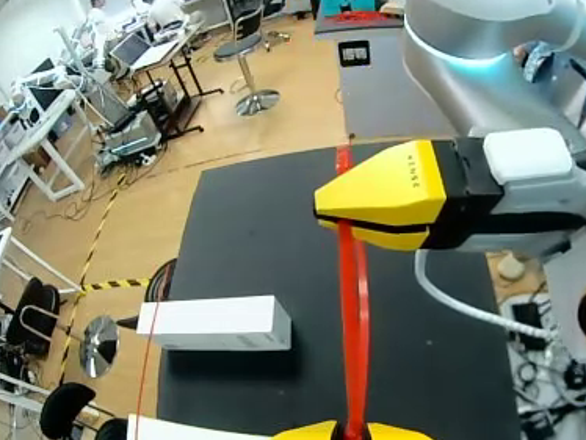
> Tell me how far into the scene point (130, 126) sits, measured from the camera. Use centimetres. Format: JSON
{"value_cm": 243}
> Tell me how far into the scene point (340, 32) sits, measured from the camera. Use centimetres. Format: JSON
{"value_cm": 148}
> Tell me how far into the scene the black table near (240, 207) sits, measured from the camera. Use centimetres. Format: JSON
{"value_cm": 83}
